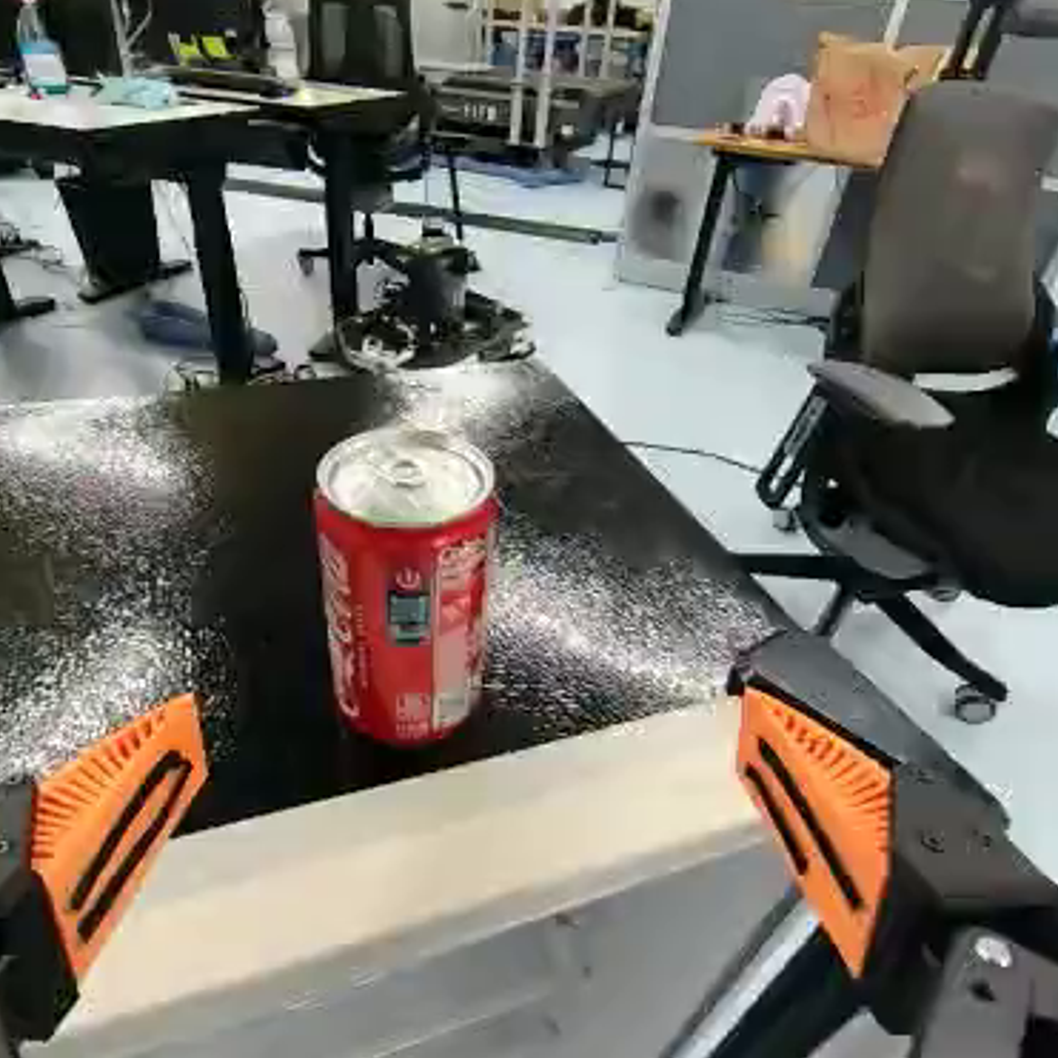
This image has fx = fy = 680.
Find the true width of the silver lid at pixel x=394, y=477.
[A] 2.6cm
[B] 5.2cm
Answer: B
